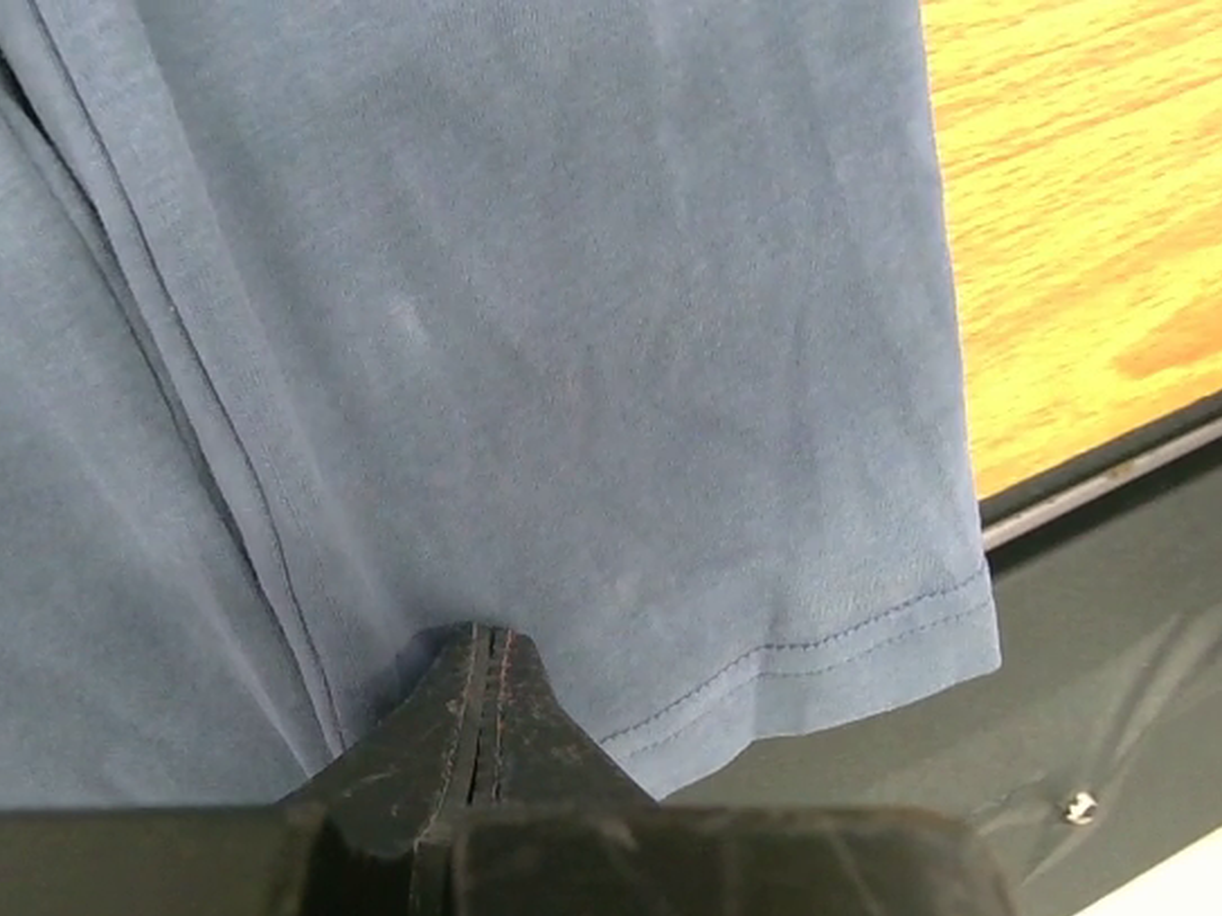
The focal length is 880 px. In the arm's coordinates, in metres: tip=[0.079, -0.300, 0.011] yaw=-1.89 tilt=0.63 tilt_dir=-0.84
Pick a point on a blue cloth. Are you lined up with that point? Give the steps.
Blue cloth: at (259, 343)
Where the gripper would land, going straight down: (492, 647)
Gap right in the picture ≈ -0.033 m
Gap up in the picture ≈ 0.052 m
Picture right, in the arm's axes = (cos(yaw), sin(yaw)) = (cos(-1.89), sin(-1.89)) = (-0.314, -0.949)
Picture up, in the arm's axes = (-sin(yaw), cos(yaw)) = (0.949, -0.314)
Move = gap right * picture right + gap up * picture up = -0.033 * (-0.314, -0.949) + 0.052 * (0.949, -0.314) = (0.060, 0.015) m
Goal = tip + move = (0.079, -0.300) + (0.060, 0.015) = (0.139, -0.285) m
Length of the move = sqrt(0.060^2 + 0.015^2) = 0.062 m
Lined up (within 0.02 m)? 0.062 >= 0.02, so no
